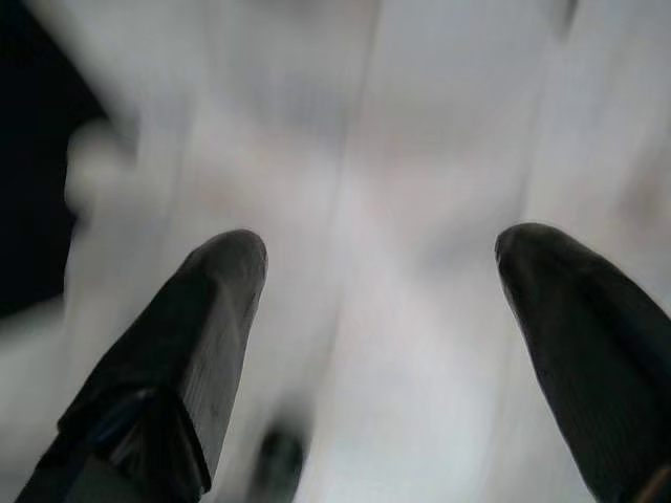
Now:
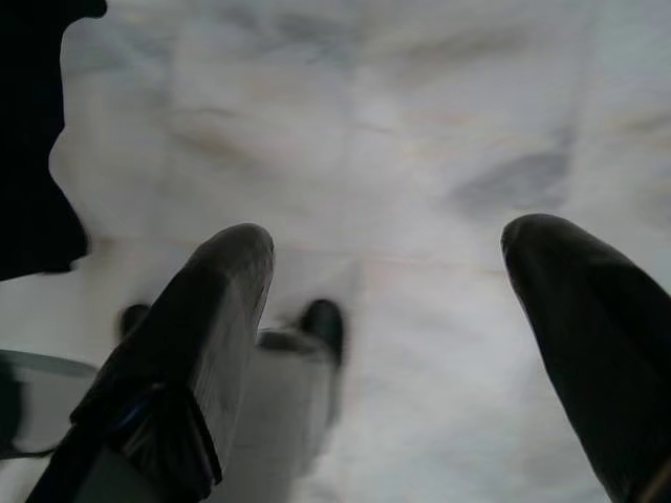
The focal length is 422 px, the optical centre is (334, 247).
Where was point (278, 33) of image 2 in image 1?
[279, 80]
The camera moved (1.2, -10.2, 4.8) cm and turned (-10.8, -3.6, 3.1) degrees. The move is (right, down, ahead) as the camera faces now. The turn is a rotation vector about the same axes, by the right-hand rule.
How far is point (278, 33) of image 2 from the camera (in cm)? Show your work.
Match in image 1: (279, 80)
Lens distortion: small
With the camera's turn undone = (279, 80) rotated by (10.8, 3.6, -3.1) degrees = (290, -16)
Disparity in y = -16 − 33 = -49 px
Pixels from centre = -16 − 247 = -263 px
Depth = (focal length × move down − pixels from centre × move ahead) ÷ disparity = (422 × (-10.2) − (-263) × 4.8) ÷ (-49) = (-4304.4 − (-1262.4)) ÷ (-49) = -3042 ÷ (-49) = 62.1 cm
